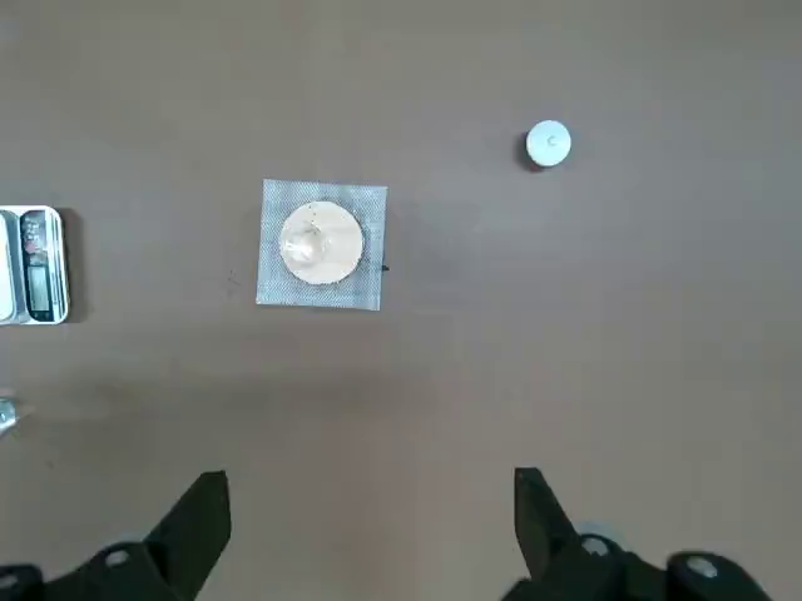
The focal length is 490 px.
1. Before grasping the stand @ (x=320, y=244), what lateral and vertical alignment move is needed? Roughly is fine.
left 75mm, then up 74mm
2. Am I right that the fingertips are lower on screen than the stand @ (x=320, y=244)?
yes
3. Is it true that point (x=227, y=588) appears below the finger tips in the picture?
yes
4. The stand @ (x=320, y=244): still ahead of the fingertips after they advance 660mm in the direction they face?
no
